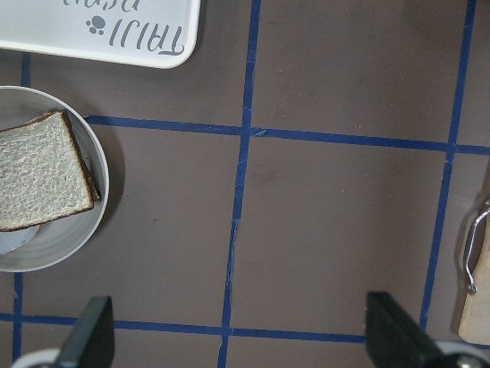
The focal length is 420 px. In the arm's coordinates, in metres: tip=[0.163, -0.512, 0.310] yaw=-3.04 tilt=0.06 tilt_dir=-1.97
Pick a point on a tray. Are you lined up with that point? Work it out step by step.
Tray: at (113, 0)
Where the gripper would land: (209, 187)
Error right in the picture ~ -0.100 m
Error up in the picture ~ 0.205 m
Picture right, in the arm's axes = (cos(yaw), sin(yaw)) = (cos(-3.04), sin(-3.04)) = (-0.995, -0.101)
Picture up, in the arm's axes = (-sin(yaw), cos(yaw)) = (0.101, -0.995)
Move = error right * picture right + error up * picture up = -0.100 * (-0.995, -0.101) + 0.205 * (0.101, -0.995) = (0.120, -0.194) m
New position = tip + move = (0.163, -0.512) + (0.120, -0.194) = (0.283, -0.706) m
Distance to move = sqrt(0.120**2 + (-0.194)**2) = 0.228 m
Lined up (within 0.02 m)? 0.228 >= 0.02, so no
